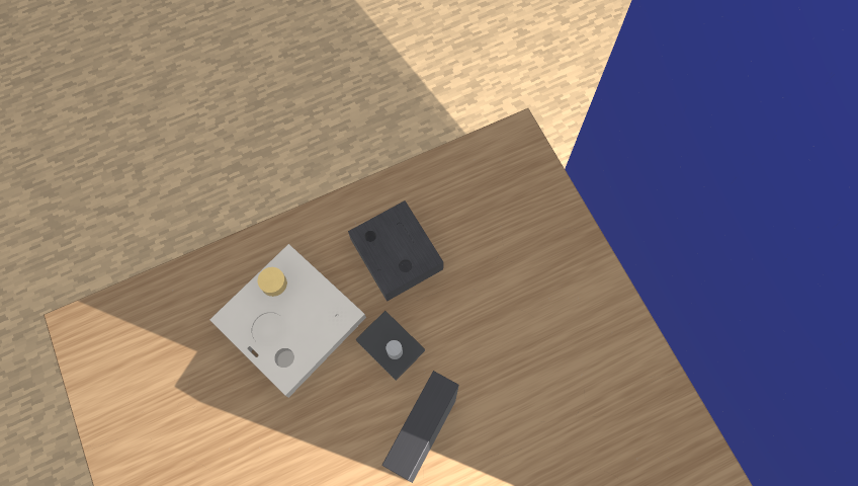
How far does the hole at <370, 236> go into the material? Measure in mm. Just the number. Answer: 23
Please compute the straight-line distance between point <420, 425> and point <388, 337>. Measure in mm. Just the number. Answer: 204
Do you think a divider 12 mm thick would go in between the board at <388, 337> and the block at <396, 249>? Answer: yes
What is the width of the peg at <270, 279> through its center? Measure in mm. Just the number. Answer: 38
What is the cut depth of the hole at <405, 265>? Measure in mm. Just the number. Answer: 9
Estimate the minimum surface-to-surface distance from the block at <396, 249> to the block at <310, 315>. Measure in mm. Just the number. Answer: 38
